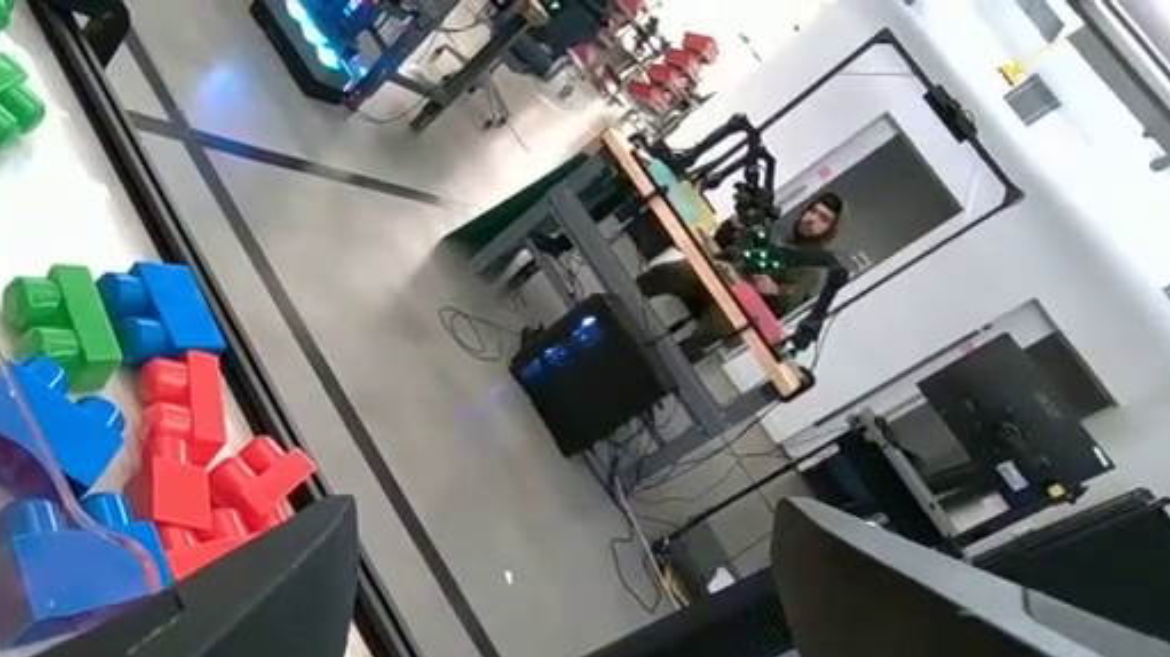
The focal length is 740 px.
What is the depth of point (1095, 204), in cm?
387.6
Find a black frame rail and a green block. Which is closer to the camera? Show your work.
Black frame rail: pixel (381, 626), depth: about 46.4 cm
Green block: pixel (56, 312), depth: about 39.9 cm
Depths: 39.9 < 46.4
Closer: green block
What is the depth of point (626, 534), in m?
3.16
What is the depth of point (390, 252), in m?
2.93
